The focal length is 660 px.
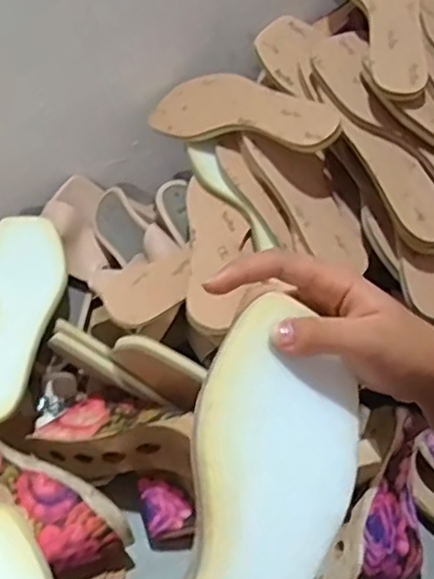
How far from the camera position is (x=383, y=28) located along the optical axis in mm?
611

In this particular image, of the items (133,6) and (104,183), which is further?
(104,183)

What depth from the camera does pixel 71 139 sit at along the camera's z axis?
77.1cm

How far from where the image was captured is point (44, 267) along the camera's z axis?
67.9 centimetres

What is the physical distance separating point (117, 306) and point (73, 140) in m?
0.278

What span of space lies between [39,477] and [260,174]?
347mm

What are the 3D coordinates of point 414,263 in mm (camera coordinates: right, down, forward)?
(178, -23, 583)

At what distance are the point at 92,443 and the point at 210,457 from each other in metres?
0.307

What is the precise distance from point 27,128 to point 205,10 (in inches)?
9.36

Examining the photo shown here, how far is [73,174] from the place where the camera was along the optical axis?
0.795 metres

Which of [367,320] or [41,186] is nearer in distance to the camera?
[367,320]

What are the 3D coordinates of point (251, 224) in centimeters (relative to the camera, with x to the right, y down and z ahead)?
(3.4, -6.5, 64.7)

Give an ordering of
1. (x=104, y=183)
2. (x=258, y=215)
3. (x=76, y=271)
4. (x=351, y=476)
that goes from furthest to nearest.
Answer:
(x=104, y=183), (x=76, y=271), (x=258, y=215), (x=351, y=476)

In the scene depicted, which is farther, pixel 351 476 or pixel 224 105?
pixel 224 105

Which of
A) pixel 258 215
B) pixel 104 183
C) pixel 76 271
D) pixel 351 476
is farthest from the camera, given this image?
pixel 104 183

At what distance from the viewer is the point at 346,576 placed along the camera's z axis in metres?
0.527

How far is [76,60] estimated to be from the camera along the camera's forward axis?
0.712m

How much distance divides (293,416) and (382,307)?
71 millimetres

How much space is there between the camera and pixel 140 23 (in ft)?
2.300

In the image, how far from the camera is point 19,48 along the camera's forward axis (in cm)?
68.2

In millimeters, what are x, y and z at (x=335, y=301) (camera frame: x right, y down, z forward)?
(62, 6, 340)

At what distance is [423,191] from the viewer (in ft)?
1.918

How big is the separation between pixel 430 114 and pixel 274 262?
33.9 cm
